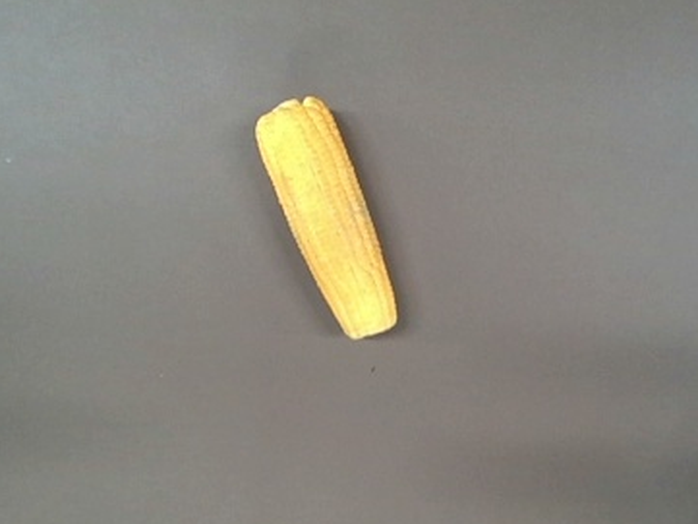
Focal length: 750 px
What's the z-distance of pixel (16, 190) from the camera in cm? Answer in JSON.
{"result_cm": 52.0}
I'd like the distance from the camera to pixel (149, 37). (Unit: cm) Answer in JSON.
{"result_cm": 50.5}
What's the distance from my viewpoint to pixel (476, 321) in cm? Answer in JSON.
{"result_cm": 51.2}
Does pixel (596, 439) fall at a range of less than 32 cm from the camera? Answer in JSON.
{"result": false}
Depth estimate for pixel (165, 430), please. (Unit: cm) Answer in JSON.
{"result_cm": 53.2}
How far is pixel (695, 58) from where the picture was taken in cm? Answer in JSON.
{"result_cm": 48.7}
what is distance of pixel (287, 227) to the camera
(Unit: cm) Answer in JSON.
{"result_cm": 51.3}
